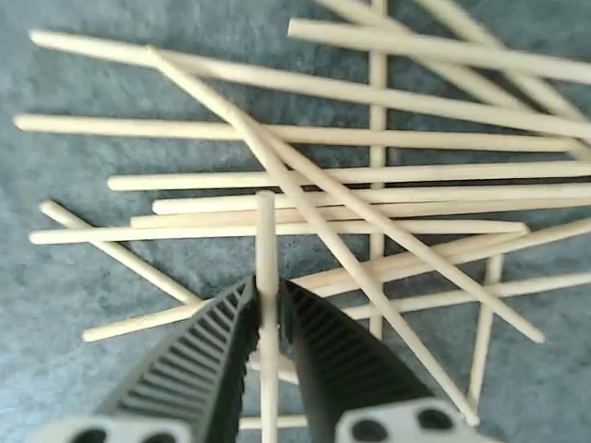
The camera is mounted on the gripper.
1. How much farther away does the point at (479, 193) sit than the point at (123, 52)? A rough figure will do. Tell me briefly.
22mm more distance.
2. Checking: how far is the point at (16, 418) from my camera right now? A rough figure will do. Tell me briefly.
Roughly 220mm.
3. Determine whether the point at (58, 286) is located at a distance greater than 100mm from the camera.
yep
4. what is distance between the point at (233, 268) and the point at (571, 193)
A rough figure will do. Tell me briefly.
They're about 139mm apart.
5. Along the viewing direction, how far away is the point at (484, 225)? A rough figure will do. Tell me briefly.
It's about 167mm away.
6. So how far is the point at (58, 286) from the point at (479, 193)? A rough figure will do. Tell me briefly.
It comes to 181mm.
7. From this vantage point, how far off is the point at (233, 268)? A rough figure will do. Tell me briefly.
181mm.
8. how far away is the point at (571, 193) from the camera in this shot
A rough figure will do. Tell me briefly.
Maybe 162mm.
